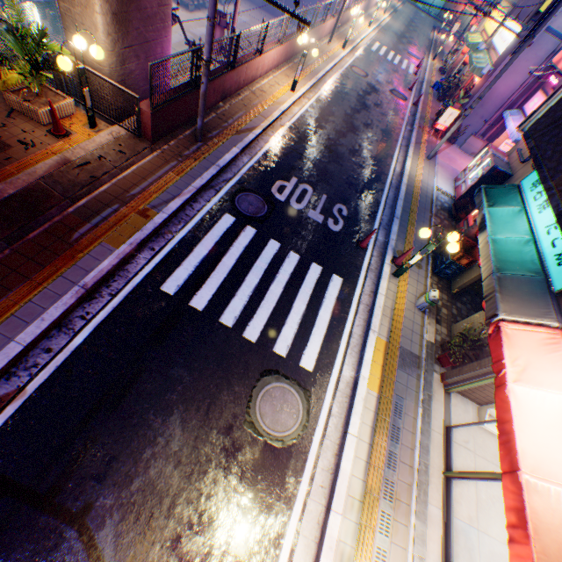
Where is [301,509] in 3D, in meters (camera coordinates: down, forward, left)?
(4.23, 5.19, -0.38)

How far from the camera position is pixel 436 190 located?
44.3 feet

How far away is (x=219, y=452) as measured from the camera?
206 inches

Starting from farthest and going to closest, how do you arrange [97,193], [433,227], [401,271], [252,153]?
[433,227] → [252,153] → [401,271] → [97,193]

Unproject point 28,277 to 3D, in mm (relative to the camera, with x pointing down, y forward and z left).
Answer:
(-78, 5543, 4980)

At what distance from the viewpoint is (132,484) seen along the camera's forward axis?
15.1 ft

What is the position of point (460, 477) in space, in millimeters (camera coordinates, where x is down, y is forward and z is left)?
(4092, 5859, -3745)

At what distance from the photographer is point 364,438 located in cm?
606

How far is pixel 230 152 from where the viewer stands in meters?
9.76

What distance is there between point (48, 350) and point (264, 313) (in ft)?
14.3

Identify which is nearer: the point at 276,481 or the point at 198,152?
the point at 276,481

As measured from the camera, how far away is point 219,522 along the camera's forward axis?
4.71 m

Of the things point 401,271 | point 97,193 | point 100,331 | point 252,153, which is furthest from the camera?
point 252,153

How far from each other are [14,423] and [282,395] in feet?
15.2

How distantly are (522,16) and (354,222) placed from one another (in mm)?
9690

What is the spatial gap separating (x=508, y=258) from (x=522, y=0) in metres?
10.8

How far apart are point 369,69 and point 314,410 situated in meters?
24.2

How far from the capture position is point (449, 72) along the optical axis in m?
26.1

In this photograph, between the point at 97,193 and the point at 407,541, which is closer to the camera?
the point at 407,541

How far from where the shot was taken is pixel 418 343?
7.98 m

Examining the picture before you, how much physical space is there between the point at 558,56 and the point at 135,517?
879 inches

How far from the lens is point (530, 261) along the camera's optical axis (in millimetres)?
6180

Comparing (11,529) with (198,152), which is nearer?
(11,529)
